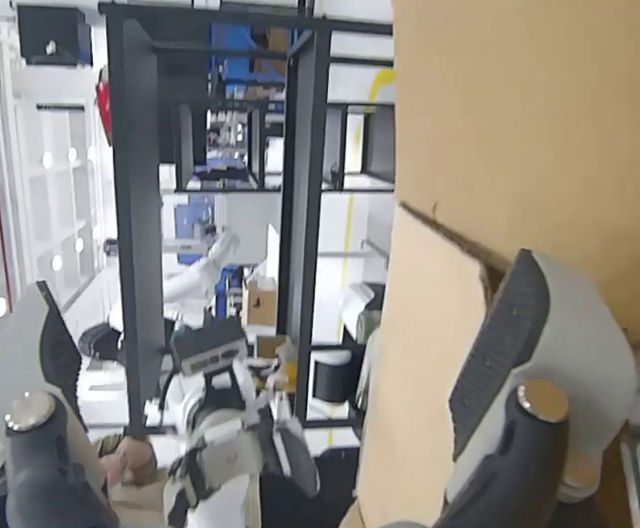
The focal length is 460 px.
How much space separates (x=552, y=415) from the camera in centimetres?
7.5

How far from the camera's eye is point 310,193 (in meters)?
0.818

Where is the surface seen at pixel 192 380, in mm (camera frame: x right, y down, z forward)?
(-118, 110, 428)

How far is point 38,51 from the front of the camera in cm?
328.4

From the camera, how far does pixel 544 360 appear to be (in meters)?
0.081

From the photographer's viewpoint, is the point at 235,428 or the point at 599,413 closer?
the point at 599,413

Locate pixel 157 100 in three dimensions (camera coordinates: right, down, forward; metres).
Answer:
(-0.356, -0.350, 0.972)

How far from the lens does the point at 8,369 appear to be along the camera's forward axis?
0.089 meters

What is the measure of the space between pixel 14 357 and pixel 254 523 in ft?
3.069

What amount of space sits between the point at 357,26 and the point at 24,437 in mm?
781

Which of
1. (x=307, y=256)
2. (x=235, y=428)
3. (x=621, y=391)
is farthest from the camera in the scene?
(x=307, y=256)

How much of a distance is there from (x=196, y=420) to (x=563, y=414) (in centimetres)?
40.6

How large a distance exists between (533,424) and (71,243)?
6.211 metres

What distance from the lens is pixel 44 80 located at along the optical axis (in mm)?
4326

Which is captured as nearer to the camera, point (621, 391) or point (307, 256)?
point (621, 391)

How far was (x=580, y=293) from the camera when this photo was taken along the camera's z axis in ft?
0.286

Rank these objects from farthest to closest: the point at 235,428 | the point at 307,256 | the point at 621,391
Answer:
the point at 307,256 → the point at 235,428 → the point at 621,391

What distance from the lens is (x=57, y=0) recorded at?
10.123 feet

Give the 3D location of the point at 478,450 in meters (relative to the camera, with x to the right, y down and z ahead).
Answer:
(0.026, 0.031, 0.079)

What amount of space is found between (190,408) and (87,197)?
5.712 m

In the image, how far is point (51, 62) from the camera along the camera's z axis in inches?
131.51
